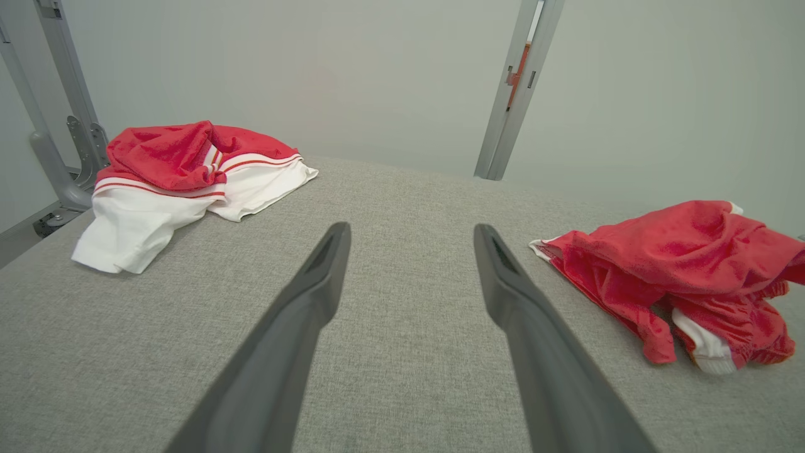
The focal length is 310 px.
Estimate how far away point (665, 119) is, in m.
0.68
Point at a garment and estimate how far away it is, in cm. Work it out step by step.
Pixel: (680, 252)
Edges: (660, 210), (691, 357)
Size in pixels = sqrt((691 - 660)^2 + (357 - 210)^2) = 150 px
Real size: about 11.6 cm
Distance = focal length * real size / size in pixels = 310 * 11.6 / 150 = 24.0 cm
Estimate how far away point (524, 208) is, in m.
0.39
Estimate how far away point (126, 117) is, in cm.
73.7
